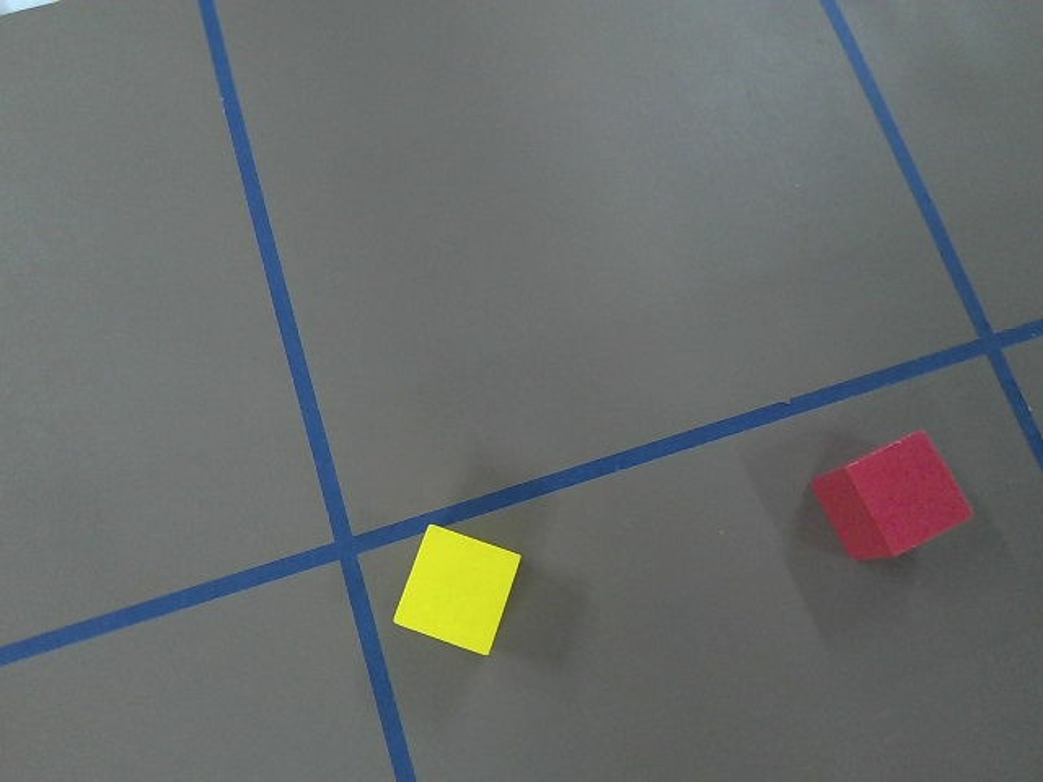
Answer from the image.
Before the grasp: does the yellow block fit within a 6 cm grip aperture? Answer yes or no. Yes.
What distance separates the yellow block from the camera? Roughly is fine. 38 cm.
